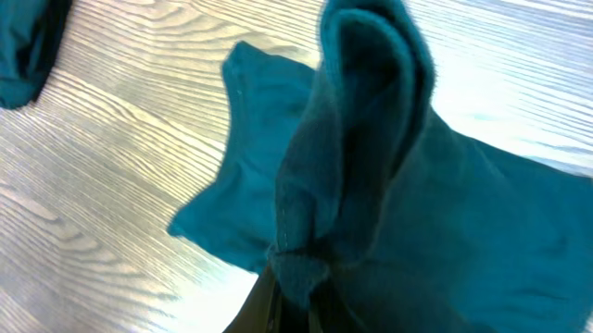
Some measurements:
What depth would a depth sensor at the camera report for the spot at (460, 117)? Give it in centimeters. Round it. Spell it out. Twenty-five centimetres.
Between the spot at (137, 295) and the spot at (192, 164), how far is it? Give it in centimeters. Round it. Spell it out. Sixteen centimetres.
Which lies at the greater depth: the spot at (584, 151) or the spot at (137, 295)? The spot at (137, 295).
